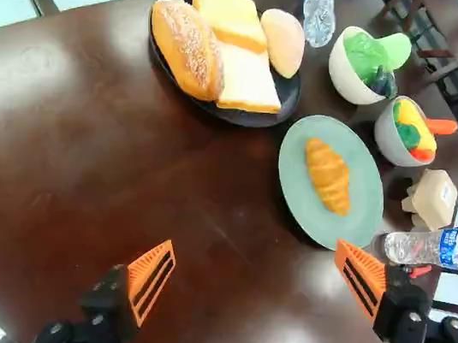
Query: Does the croissant at (x=327, y=168) exceed the width that fits between gripper fingers opened to 1 inch?
Result: yes
Query: To place the green plate at (x=324, y=225) at the horizontal centre of the image, should we move it left or right?
Result: left
Query: Imagine sliding the croissant at (x=327, y=168) to where the bread roll at (x=184, y=37) is: how far left/right, up/down and forward/back does it go, by the camera's axes? A rough figure will do.
Result: left 8 inches, up 5 inches, back 4 inches
Query: In the photo, is the black plate at (x=287, y=86) further right or further left than the bread roll at (x=184, y=37)?
Result: right
Query: Looking at the frame, which way is the croissant at (x=327, y=168) from the green plate at (x=324, y=225), up or down?
Result: up
